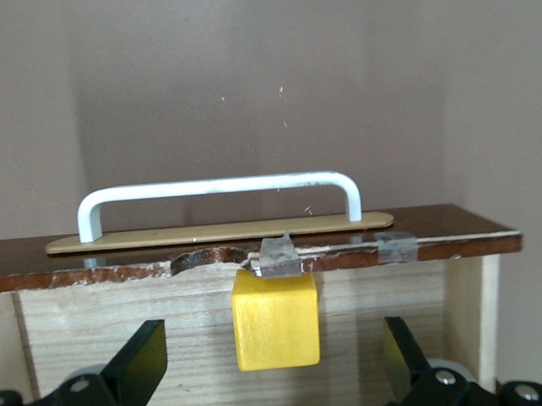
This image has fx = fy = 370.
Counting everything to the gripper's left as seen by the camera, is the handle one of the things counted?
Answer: yes
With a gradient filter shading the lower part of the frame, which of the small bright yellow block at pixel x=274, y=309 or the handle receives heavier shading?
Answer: the small bright yellow block
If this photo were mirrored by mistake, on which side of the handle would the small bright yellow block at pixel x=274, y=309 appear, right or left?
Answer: left
